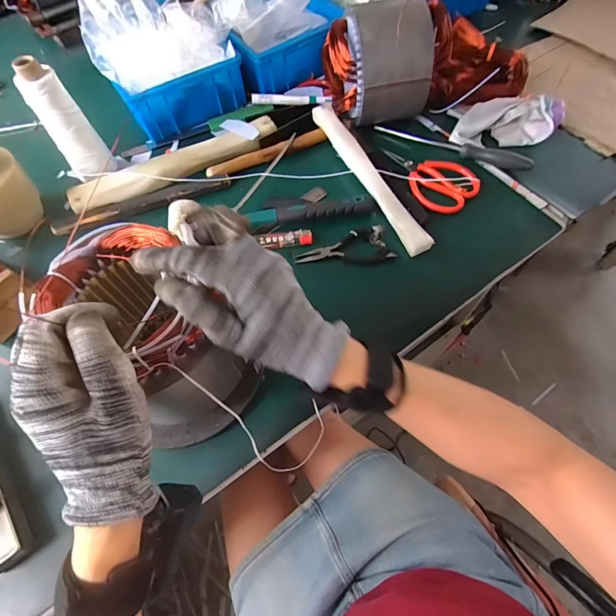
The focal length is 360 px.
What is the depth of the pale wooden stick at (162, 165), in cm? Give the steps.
Edge pixels: (70, 204), (276, 128)
Real size parallel to the image plane ≈ 34.7 cm
Size in pixels = √((276 − 70)² + (204 − 128)²) = 220 px
Distance from the camera = focal length × real size ÷ size in pixels = 360 × 34.7 ÷ 220 = 56.8 cm
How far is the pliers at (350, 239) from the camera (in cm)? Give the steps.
Edge pixels: (294, 262), (385, 242)
Real size parallel to the image plane ≈ 12.8 cm
Size in pixels = √((385 − 294)² + (262 − 242)²) = 93 px
Distance from the camera = focal length × real size ÷ size in pixels = 360 × 12.8 ÷ 93 = 49.5 cm
